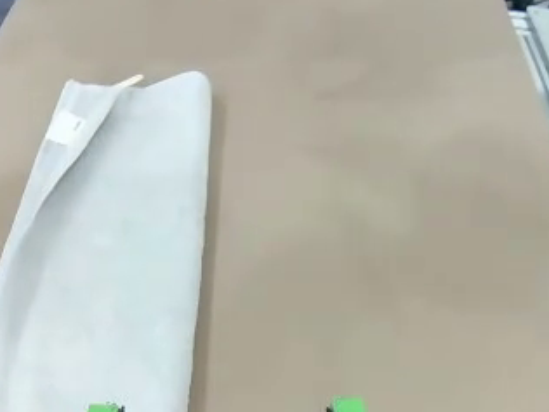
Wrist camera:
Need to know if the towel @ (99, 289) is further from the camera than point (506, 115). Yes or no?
No.
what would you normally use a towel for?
A towel is normally used for drying or wiping things.
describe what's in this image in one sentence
A folded whitish cloth with a small white tag lies on the left side of a plain tan surface, with two green gripper tips peeking in at the bottom edge.
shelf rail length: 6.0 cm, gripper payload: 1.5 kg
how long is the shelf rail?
The shelf rail is 6.0 cm long.
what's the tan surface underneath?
the folded whitish cloth
